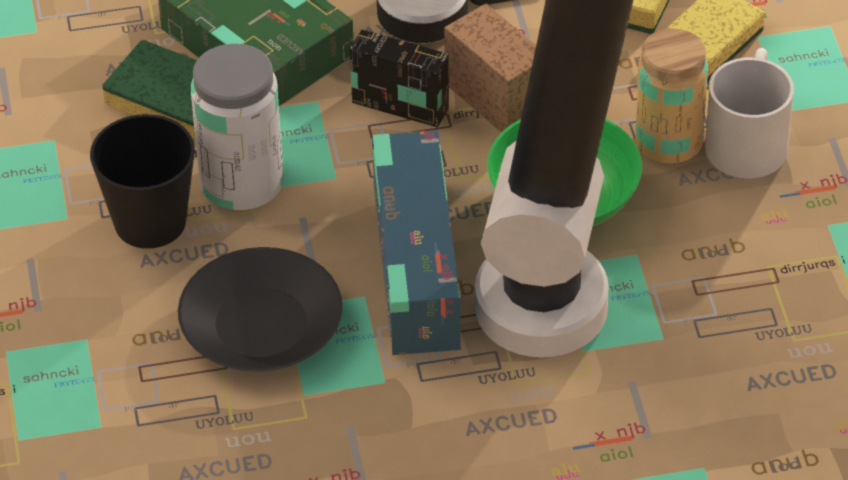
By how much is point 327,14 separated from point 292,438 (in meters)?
0.461

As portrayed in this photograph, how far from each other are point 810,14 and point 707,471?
554mm

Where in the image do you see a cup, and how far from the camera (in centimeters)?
(145,177), 295.7 centimeters

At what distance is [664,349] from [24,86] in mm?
657

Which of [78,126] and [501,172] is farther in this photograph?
[78,126]

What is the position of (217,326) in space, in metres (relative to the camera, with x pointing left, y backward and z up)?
(0.177, -2.865, -0.074)

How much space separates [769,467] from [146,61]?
0.708 meters

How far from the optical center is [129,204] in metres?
2.877

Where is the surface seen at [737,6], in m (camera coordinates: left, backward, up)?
(-0.290, -3.090, 0.216)

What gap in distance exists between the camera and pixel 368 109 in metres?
3.043

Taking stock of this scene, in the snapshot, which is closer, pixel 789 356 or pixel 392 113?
pixel 789 356

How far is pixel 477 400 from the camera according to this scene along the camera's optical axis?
281.1cm

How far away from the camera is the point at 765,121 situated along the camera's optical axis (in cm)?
292.6

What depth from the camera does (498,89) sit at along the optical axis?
9.787 ft

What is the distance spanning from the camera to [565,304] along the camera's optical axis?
9.291ft

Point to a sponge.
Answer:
[721,28]

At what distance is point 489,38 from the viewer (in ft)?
9.832

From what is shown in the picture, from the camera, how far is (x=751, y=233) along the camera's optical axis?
9.623 feet
